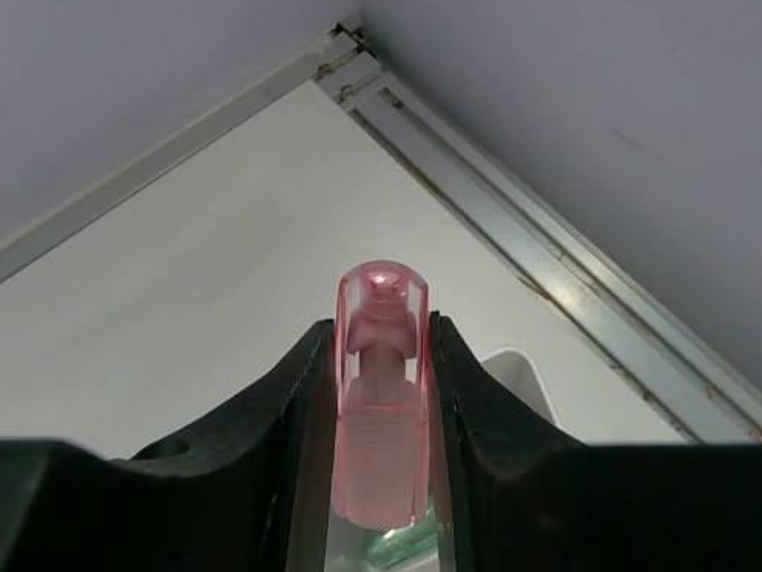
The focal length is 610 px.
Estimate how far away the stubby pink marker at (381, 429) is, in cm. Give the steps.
Real size: about 7.0 cm
Endpoints: (380, 529), (384, 261)
Size in pixels = sqrt((384 - 380)^2 + (529 - 261)^2) = 268 px
Depth = focal length * real size / size in pixels = 610 * 7.0 / 268 = 15.9 cm
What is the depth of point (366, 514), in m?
0.157
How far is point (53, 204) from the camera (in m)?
0.420
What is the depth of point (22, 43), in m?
0.337
